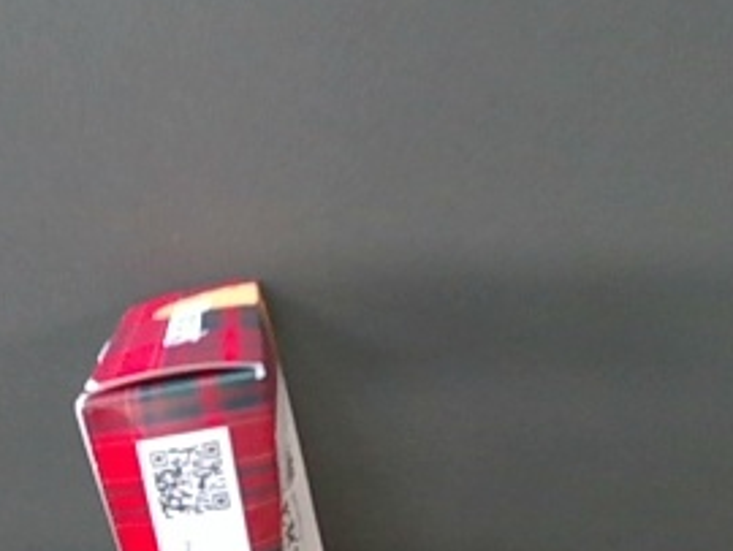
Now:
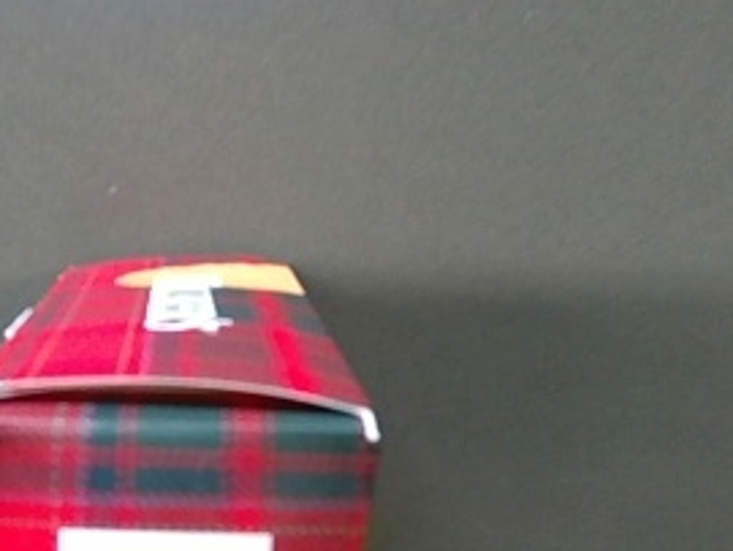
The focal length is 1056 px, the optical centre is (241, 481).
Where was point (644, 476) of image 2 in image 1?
[507, 407]
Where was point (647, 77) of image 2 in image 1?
[495, 165]
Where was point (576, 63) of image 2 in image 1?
[452, 158]
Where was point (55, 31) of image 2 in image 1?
[138, 146]
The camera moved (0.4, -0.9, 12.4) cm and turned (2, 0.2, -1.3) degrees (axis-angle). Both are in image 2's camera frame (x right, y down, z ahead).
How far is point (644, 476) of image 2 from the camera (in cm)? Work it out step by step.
Match in image 1: (507, 407)
Lens distortion: small
Without the rotation = (507, 407) rotated by (-2, -0.2, 1.3) degrees = (504, 450)
Disparity in x = 504 - 644 = -140 px
Pixels from centre = 504 - 241 = 263 px
Depth = (focal length * move right - pixels from centre * move ahead) / disparity = (1056 * 0.4 - 263 * 12.4) / (-140) = (422.4 - 3261.2) / (-140) = -2838.8 / (-140) = 20.3 cm
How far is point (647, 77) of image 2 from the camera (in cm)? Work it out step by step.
Match in image 1: (495, 165)
Lens distortion: small
Without the rotation = (495, 165) rotated by (-2, -0.2, 1.3) degrees = (495, 211)
Disparity in x = 495 - 647 = -152 px
Pixels from centre = 495 - 241 = 254 px
Depth = (focal length * move right - pixels from centre * move ahead) / disparity = (1056 * 0.4 - 254 * 12.4) / (-152) = (422.4 - 3149.6) / (-152) = -2727.2 / (-152) = 17.9 cm
